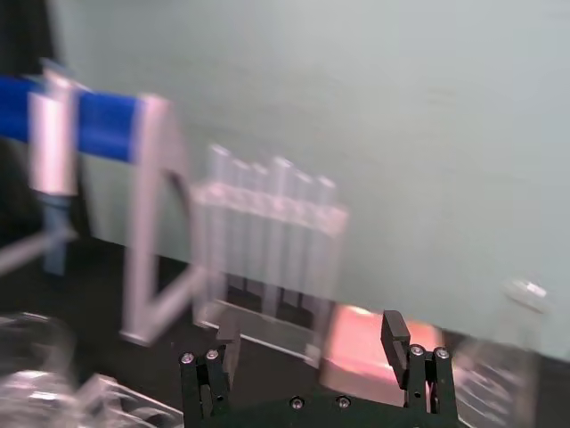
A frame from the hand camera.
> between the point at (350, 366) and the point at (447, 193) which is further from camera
The point at (447, 193).
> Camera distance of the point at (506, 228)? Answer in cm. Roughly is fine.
Approx. 69cm.
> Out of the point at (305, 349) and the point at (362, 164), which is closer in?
The point at (305, 349).
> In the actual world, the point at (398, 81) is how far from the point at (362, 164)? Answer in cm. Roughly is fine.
Approx. 17cm.
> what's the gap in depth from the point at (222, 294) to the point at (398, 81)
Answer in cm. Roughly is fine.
Approx. 14cm.
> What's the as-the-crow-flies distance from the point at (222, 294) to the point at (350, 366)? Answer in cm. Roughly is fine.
Approx. 22cm.
